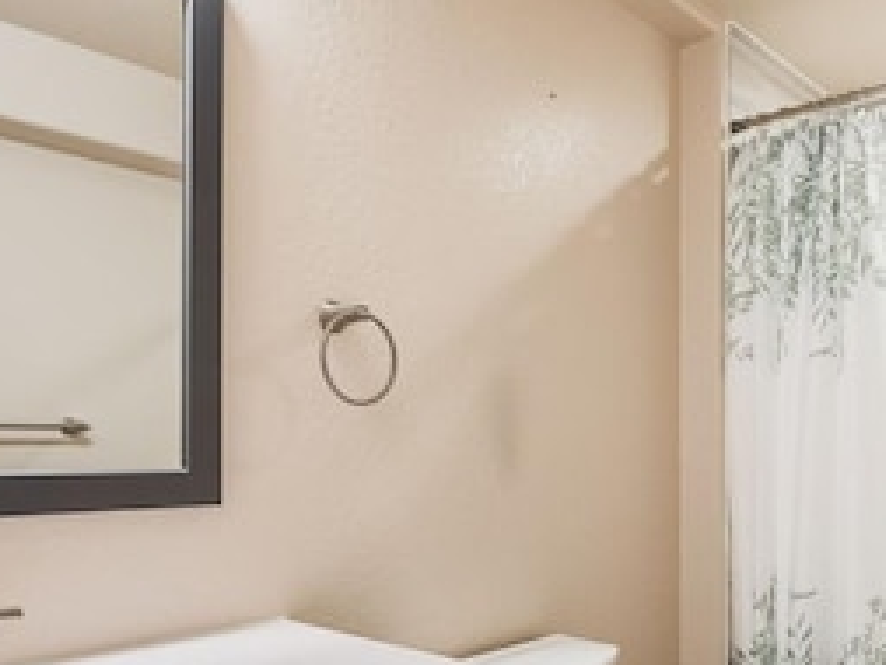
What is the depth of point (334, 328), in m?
1.614
